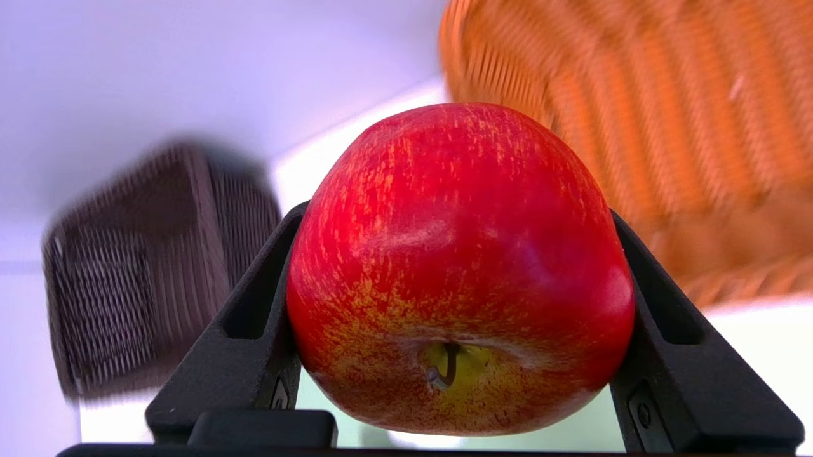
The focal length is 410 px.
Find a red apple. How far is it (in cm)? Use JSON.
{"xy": [461, 302], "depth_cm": 6.4}
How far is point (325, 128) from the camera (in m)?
0.367
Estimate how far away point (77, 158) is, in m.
0.338
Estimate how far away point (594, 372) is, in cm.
7.6
